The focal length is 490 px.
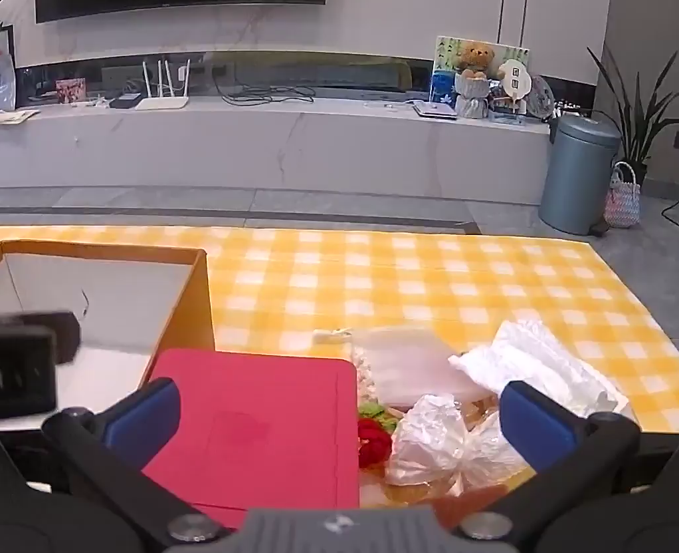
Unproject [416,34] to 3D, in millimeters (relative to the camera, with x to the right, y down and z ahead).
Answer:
(302, -941, 1772)

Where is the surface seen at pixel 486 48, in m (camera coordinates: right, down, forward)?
(0.578, -0.890, 1.754)

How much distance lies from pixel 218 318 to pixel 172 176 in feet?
4.801

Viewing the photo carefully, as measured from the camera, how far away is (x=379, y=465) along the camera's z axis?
343mm

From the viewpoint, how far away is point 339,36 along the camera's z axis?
5.842 ft

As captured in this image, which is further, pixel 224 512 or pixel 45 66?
pixel 45 66

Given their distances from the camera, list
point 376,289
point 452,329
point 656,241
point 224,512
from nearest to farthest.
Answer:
point 224,512
point 452,329
point 376,289
point 656,241

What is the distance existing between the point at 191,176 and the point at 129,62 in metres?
0.594

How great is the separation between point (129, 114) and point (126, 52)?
0.350 m

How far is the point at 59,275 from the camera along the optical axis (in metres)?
0.408

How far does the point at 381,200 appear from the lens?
1.812m

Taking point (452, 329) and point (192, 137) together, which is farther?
point (192, 137)

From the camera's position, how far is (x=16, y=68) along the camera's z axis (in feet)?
5.859

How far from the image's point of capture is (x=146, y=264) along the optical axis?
1.314 ft

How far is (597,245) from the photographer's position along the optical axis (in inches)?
63.35

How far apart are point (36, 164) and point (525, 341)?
2039mm

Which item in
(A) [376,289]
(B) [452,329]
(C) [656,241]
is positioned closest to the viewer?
(B) [452,329]

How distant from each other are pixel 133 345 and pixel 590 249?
63.4 cm

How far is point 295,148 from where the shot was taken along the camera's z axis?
176.4 cm

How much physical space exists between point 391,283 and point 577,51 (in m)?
1.790

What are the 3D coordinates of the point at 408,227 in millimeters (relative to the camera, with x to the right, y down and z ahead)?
(229, -162, 1636)

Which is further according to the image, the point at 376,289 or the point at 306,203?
the point at 306,203

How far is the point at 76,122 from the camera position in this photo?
1.690 m
